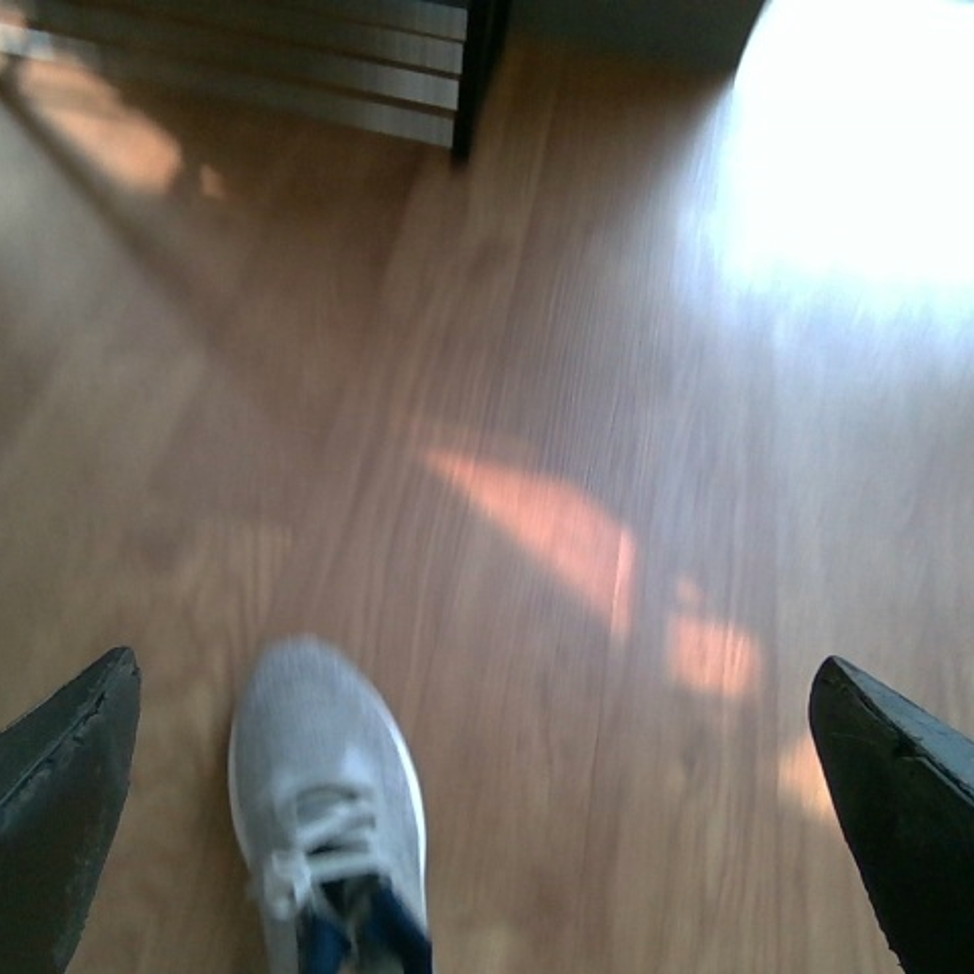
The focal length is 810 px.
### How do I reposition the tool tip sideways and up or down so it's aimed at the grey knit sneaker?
46 millimeters to the left, 283 millimeters down.

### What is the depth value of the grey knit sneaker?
398 millimeters.

